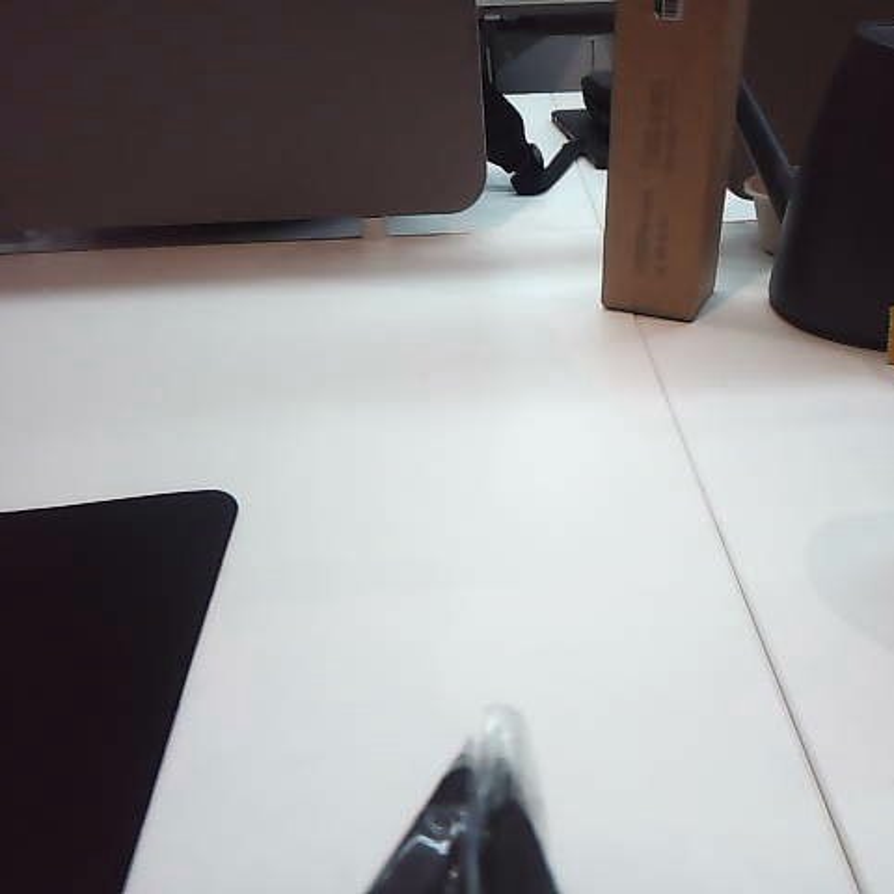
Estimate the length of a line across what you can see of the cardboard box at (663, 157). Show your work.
True size ≈ 7.6 cm
Endpoints: (611, 154), (730, 161)
Size in the image = √((730 - 611)² + (161 - 154)²) = 119 px
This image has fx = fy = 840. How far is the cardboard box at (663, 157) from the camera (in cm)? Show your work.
Depth = focal length × true size / size in the image = 840 × 7.6 / 119 = 53.6 cm
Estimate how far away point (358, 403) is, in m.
0.482
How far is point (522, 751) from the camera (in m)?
0.273
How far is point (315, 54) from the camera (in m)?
0.653
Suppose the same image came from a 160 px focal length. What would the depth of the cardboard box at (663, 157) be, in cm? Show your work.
Depth = focal length × true size / size in the image = 160 × 7.6 / 119 = 10.2 cm
